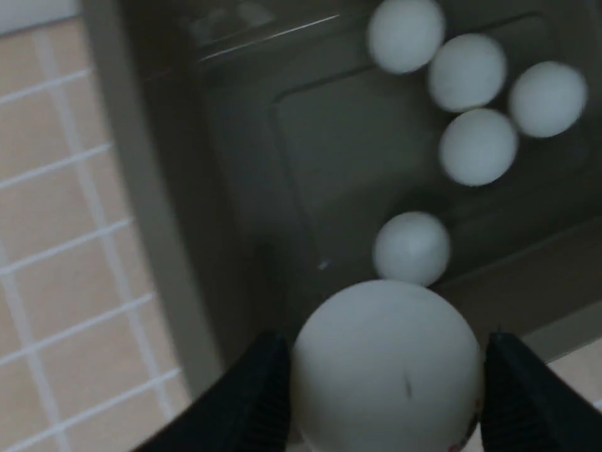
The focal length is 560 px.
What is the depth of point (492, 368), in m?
0.102
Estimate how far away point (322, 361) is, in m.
0.100
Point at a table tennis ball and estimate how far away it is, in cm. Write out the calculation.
Pixel: (387, 368)
Endpoints: (291, 365), (482, 365)
Size in pixels = 482 - 291 = 191 px
True size ≈ 3.5 cm
Depth = focal length · true size / size in pixels = 560 · 3.5 / 191 = 10.3 cm
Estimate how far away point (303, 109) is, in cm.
31.3
